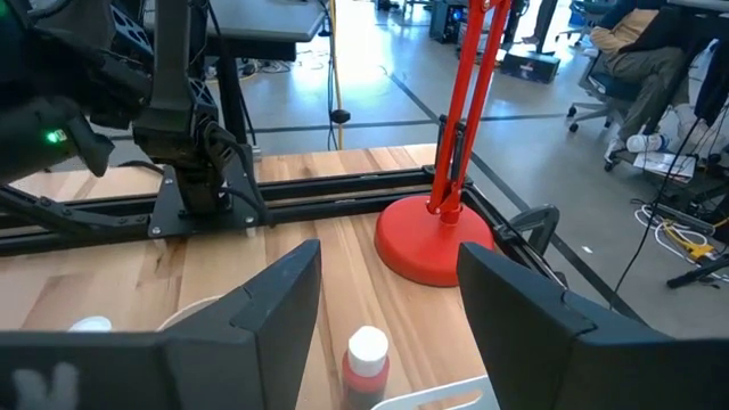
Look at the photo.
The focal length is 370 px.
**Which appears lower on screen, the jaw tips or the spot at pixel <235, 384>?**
the spot at pixel <235, 384>

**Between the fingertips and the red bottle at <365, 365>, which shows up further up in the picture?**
the fingertips

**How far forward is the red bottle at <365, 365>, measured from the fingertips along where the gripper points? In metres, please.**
0.094

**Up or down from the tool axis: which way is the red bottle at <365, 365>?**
down

